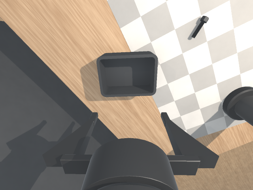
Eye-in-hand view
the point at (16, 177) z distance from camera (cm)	29.4
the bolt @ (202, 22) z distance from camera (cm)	24.8
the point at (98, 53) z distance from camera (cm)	28.7
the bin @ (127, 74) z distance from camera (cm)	30.3
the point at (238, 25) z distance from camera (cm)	25.8
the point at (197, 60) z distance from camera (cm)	28.8
